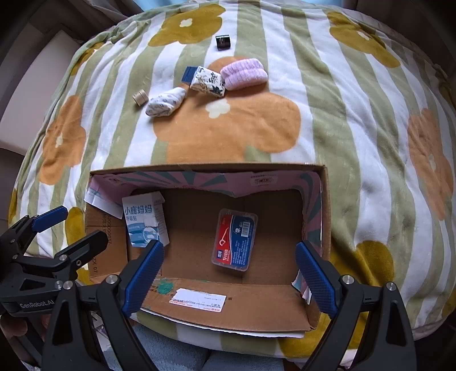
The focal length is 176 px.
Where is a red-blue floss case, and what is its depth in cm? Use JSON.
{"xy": [234, 239], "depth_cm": 21.6}
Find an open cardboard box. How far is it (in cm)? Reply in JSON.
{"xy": [211, 166], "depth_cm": 16.4}
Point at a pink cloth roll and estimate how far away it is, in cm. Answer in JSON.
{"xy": [244, 73], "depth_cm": 24.6}
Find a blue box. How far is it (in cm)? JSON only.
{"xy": [187, 74], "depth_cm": 27.3}
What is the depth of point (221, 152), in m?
0.257
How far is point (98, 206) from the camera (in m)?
0.214
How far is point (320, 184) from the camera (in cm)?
14.6
